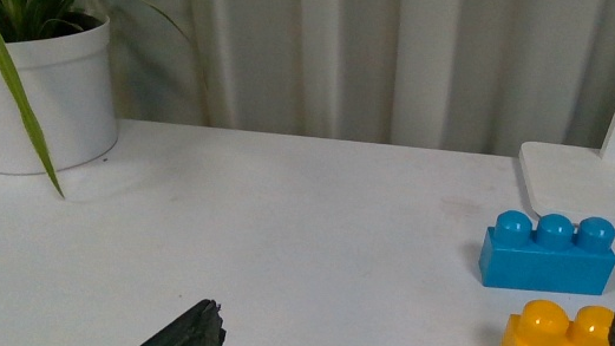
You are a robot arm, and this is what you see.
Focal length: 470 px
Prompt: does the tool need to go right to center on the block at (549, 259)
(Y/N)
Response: Y

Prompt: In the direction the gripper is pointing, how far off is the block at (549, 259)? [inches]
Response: 8.6

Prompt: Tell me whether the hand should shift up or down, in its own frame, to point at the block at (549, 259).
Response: down

